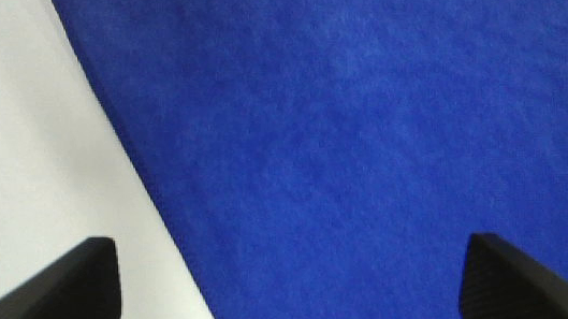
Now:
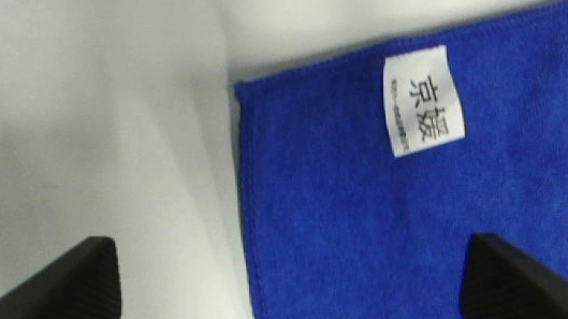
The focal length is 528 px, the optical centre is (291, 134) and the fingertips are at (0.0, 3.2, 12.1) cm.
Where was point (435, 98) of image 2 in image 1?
out of view
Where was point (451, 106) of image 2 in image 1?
out of view
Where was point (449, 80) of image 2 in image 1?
out of view
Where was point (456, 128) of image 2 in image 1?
out of view
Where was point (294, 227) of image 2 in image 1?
[108, 34]
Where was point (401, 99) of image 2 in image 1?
out of view
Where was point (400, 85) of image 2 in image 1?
out of view
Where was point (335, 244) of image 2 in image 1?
[140, 43]
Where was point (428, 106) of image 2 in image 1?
out of view
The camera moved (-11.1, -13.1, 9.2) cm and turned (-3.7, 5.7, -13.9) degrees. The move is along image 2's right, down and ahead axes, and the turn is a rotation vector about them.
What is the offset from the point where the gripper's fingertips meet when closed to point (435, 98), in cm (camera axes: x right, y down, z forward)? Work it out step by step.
Match in image 1: out of view, so can't triangulate
Depth ≈ 18.7 cm
Right of the camera = (x - centre x) × depth / focal length = (435 - 291) × 18.7 / 528 = 5.1 cm
Down from the camera = (y - centre y) × depth / focal length = (98 - 134) × 18.7 / 528 = -1.3 cm
Offset = (right, down, depth) - fingertips = (5.1, -1.3, 18.7) - (0.0, 3.2, 12.1) = (5.1, -4.5, 6.6) cm
Between the fingers? no
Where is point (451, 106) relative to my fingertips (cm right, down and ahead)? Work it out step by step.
Match in image 1: out of view, so can't triangulate
Depth ≈ 18.6 cm
Right of the camera = (x - centre x) × depth / focal length = (451 - 291) × 18.6 / 528 = 5.6 cm
Down from the camera = (y - centre y) × depth / focal length = (106 - 134) × 18.6 / 528 = -1.0 cm
Offset = (right, down, depth) - fingertips = (5.6, -1.0, 18.6) - (0.0, 3.2, 12.1) = (5.6, -4.2, 6.5) cm
Between the fingers? no
